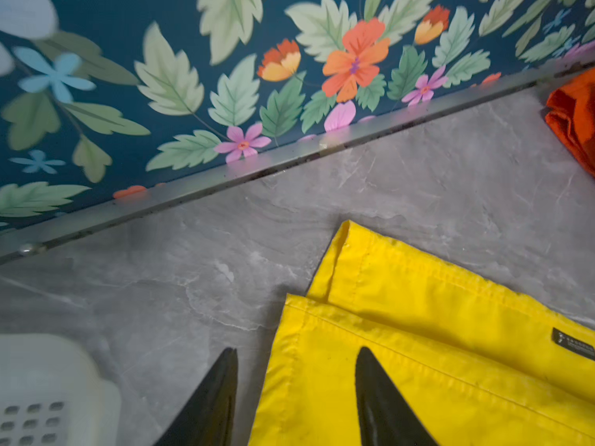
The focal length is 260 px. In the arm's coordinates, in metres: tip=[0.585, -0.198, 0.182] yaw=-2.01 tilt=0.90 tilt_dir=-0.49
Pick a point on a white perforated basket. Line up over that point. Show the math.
White perforated basket: at (20, 387)
Where the gripper would land: (284, 352)
Error right in the picture ~ -0.208 m
Error up in the picture ~ -0.023 m
Picture right, in the arm's axes = (cos(yaw), sin(yaw)) = (cos(-2.01), sin(-2.01)) = (-0.425, -0.905)
Picture up, in the arm's axes = (-sin(yaw), cos(yaw)) = (0.905, -0.425)
Move = error right * picture right + error up * picture up = -0.208 * (-0.425, -0.905) + (-0.023) * (0.905, -0.425) = (0.068, 0.198) m
Goal = tip + move = (0.585, -0.198) + (0.068, 0.198) = (0.653, 0.000) m
Distance to move = sqrt(0.068**2 + 0.198**2) = 0.209 m
Lined up already (within 0.02 m)? 0.209 >= 0.02, so no
